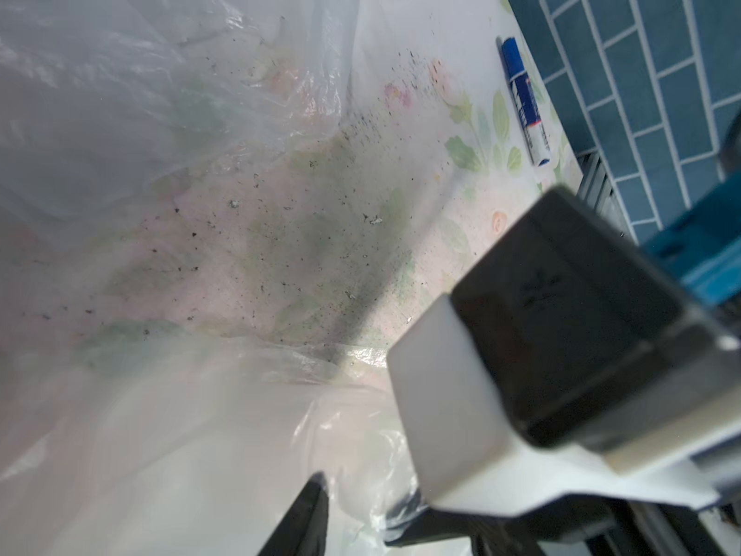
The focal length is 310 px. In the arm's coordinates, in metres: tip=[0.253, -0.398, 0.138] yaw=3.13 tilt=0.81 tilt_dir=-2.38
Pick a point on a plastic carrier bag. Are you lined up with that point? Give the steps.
Plastic carrier bag: pixel (110, 91)
Going straight down, the gripper lands at: (279, 397)
Offset right in the picture ≈ -0.082 m
Offset up in the picture ≈ 0.146 m
Picture right, in the arm's axes = (cos(yaw), sin(yaw)) = (cos(3.13), sin(3.13)) = (-1.000, 0.012)
Picture up, in the arm's axes = (-sin(yaw), cos(yaw)) = (-0.012, -1.000)
Move = offset right · picture right + offset up · picture up = -0.082 · (-1.000, 0.012) + 0.146 · (-0.012, -1.000) = (0.080, -0.147) m
New position = tip + move = (0.253, -0.398) + (0.080, -0.147) = (0.333, -0.545) m
Length of the move = √(0.080² + (-0.147)²) = 0.167 m
Lined up (within 0.02 m)? 0.167 ≥ 0.02, so no
